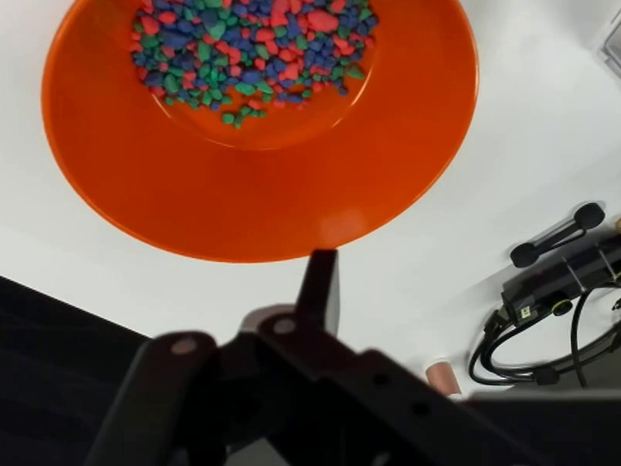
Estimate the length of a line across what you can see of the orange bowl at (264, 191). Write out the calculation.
Physical size ≈ 16.8 cm
Opposite edges: (42, 86), (476, 86)
Size in the image = 476 - 42 = 434 px
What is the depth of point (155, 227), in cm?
26.0
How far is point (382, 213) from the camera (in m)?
0.301
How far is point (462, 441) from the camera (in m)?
0.076
